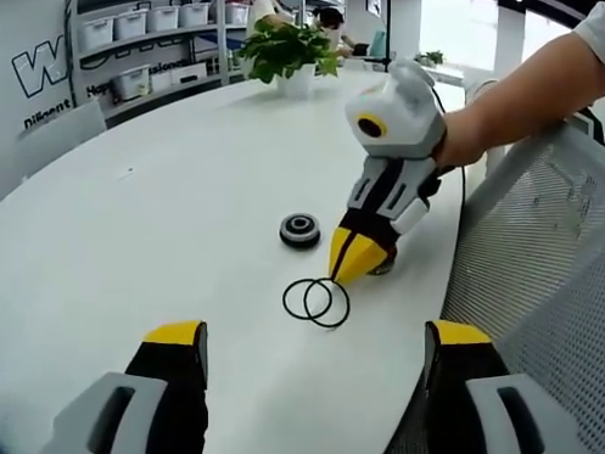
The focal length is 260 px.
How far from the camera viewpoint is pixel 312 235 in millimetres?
267

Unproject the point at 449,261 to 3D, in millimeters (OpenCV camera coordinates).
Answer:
(160, 40, 248)

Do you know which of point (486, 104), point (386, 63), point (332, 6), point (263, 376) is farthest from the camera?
point (332, 6)

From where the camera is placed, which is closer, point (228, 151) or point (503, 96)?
point (503, 96)

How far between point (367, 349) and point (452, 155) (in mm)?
190

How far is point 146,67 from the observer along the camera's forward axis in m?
1.614

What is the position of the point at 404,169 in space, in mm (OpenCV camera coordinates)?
(88, -49, 207)

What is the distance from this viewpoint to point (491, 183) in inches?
11.36

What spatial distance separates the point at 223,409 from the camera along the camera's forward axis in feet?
0.496

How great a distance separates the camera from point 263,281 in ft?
0.803

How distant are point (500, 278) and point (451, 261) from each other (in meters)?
0.062

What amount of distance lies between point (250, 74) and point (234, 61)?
1.981 m

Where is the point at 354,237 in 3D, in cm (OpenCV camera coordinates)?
(4.4, 1.0, 21.7)

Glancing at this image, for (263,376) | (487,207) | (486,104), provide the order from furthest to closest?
1. (487,207)
2. (486,104)
3. (263,376)

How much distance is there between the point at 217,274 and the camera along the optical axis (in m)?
0.253

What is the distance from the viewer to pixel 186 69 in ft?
6.603

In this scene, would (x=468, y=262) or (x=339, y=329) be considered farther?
(x=468, y=262)

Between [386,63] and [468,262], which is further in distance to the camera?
[386,63]

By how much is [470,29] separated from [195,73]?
498.0cm

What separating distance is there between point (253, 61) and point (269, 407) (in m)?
0.934

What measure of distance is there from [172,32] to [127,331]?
2.333m

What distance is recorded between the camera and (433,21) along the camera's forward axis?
3356 mm

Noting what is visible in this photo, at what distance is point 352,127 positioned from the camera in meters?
0.216
